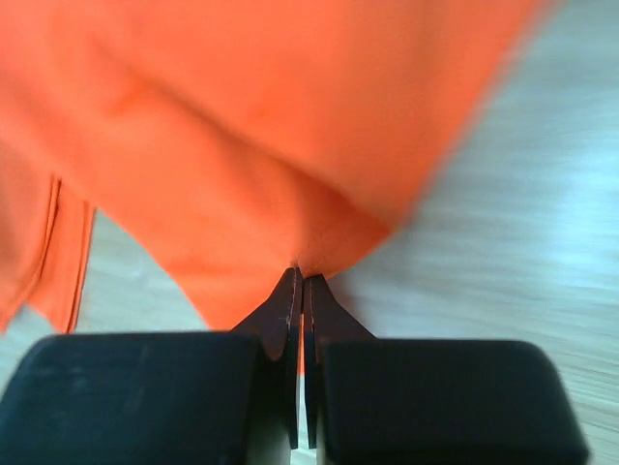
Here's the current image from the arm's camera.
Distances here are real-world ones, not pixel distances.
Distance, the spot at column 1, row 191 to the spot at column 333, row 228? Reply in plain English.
Straight-line distance, the spot at column 1, row 191 to the spot at column 333, row 228: 204 mm.
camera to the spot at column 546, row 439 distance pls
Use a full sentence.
The distance from the camera to the spot at column 546, row 439 is 29 mm.
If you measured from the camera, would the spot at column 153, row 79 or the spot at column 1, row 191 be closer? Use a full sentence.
Of the spot at column 153, row 79 and the spot at column 1, row 191, the one in front from the camera's view is the spot at column 153, row 79.
